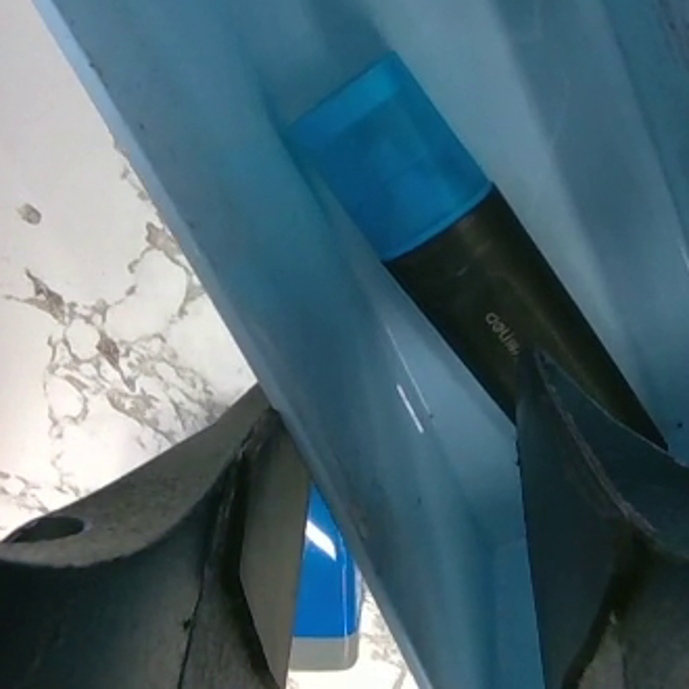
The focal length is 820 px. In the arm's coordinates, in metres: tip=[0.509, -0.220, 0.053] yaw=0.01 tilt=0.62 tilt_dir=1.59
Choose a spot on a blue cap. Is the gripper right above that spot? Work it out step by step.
Blue cap: at (393, 161)
Going straight down, the gripper lands at: (419, 311)
Offset right in the image ≈ -0.004 m
Offset up in the image ≈ 0.037 m
Image right, in the arm's axes = (cos(yaw), sin(yaw)) = (cos(0.01), sin(0.01)) = (1.000, 0.010)
Image up, in the arm's axes = (-sin(yaw), cos(yaw)) = (-0.010, 1.000)
Move = offset right · image right + offset up · image up = -0.004 · (1.000, 0.010) + 0.037 · (-0.010, 1.000) = (-0.004, 0.037) m
Goal = tip + move = (0.509, -0.220) + (-0.004, 0.037) = (0.505, -0.183) m
Length of the move = √((-0.004)² + 0.037²) = 0.037 m
Lined up (within 0.02 m)? 0.037 ≥ 0.02, so no
